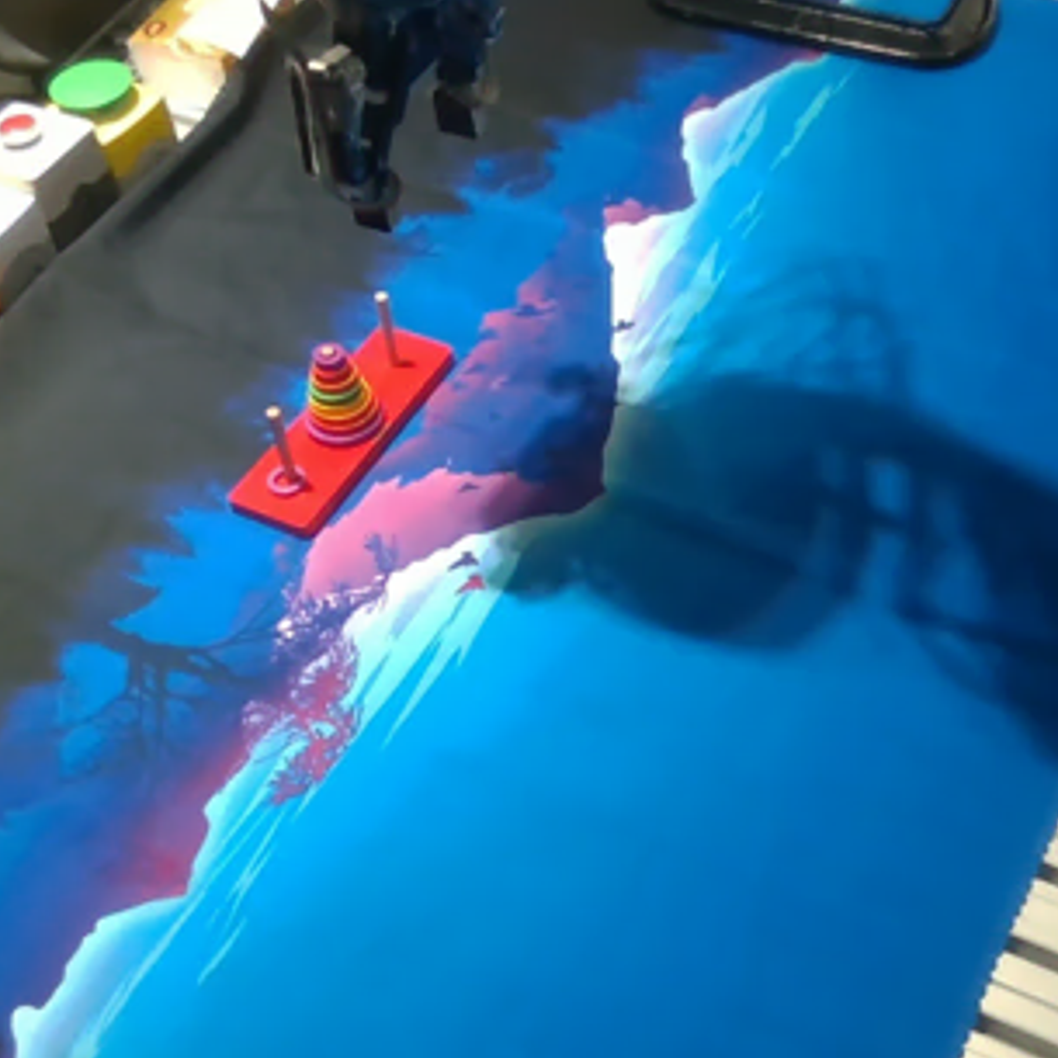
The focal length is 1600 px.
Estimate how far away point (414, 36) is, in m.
0.764
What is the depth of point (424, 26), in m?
0.782
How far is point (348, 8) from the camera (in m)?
0.735
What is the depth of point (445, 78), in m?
0.849
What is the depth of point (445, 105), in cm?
86.3
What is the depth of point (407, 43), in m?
0.761
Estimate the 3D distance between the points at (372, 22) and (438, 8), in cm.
4.5
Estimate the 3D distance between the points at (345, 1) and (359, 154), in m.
0.074
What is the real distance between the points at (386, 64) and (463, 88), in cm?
8.8
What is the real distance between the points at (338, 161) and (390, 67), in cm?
5.3
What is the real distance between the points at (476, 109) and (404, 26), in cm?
9.5
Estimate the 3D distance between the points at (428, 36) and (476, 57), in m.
0.050
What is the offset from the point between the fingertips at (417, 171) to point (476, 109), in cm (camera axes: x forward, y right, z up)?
1.1, 3.0, 3.6
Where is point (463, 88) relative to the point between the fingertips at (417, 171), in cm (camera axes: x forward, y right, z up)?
0.2, 2.4, 4.5
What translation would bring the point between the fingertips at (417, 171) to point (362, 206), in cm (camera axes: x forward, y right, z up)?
-4.7, -2.2, -2.7
